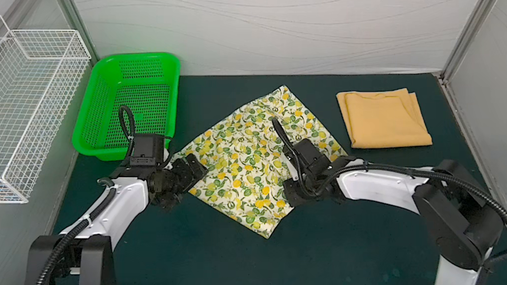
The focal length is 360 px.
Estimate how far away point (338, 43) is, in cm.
118.3
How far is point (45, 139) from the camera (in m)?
0.659
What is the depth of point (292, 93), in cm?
118.4
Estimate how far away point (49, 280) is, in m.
0.426
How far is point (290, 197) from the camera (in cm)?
84.7
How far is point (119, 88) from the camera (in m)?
1.201
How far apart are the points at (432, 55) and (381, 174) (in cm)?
77.1
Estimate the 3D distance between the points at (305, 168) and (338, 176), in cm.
10.0
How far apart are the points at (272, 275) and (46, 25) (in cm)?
86.4
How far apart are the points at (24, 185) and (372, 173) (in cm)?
58.3
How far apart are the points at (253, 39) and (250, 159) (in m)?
0.386
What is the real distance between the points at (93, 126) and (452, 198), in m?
0.927
